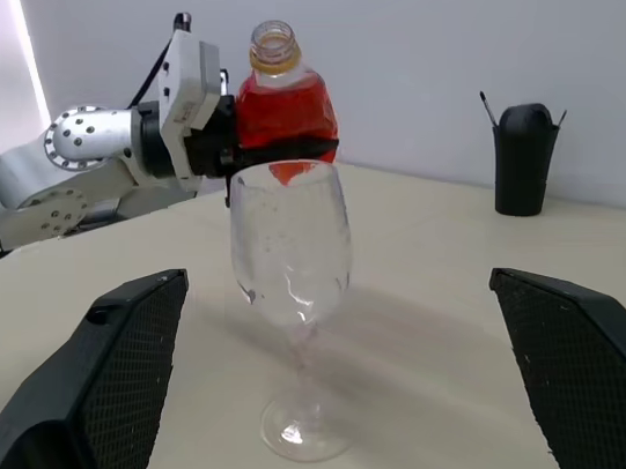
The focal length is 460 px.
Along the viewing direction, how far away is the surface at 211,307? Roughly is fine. 45 cm.
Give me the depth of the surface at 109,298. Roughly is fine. 8 cm.
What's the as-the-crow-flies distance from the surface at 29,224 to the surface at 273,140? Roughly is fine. 18 cm.
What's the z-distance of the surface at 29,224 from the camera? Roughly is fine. 30 cm.
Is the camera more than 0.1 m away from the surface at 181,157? Yes.
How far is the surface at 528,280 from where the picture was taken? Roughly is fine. 9 cm.
